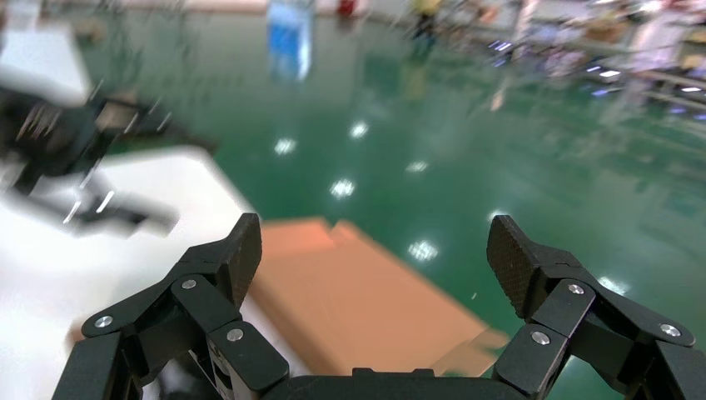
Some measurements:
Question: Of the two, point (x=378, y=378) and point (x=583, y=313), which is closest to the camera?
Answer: point (x=378, y=378)

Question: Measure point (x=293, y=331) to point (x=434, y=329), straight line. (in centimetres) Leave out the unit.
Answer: 16.7

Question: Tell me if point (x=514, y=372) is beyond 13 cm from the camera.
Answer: No

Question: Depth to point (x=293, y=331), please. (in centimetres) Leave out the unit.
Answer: 36.3

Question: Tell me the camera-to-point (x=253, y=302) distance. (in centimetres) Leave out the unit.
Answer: 40.9

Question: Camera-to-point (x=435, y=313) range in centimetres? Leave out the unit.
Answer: 45.4

